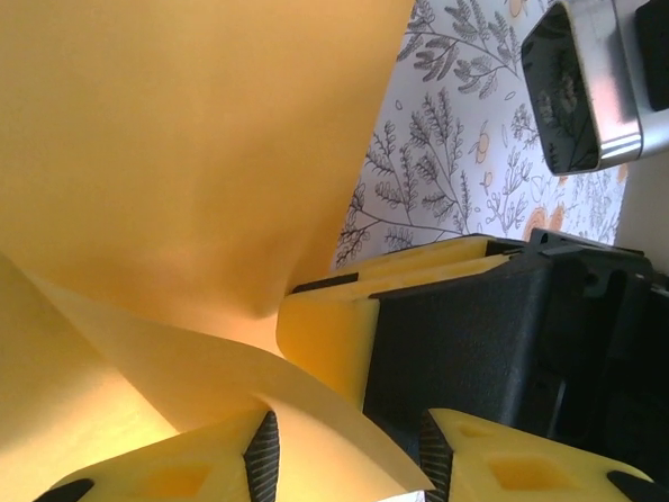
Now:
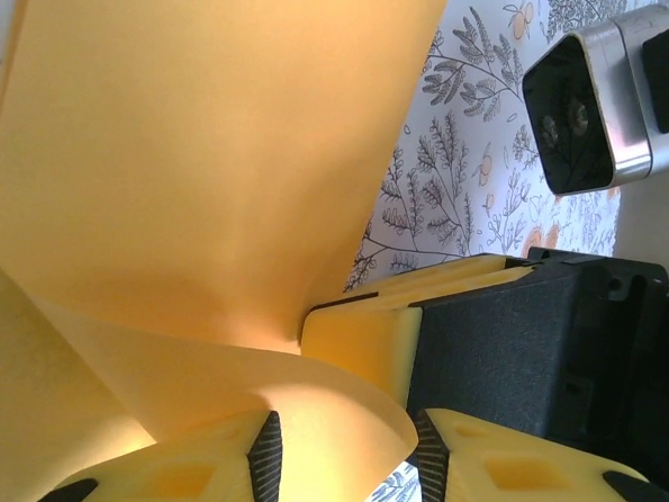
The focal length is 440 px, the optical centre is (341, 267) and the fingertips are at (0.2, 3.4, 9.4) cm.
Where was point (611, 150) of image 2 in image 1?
[596, 128]
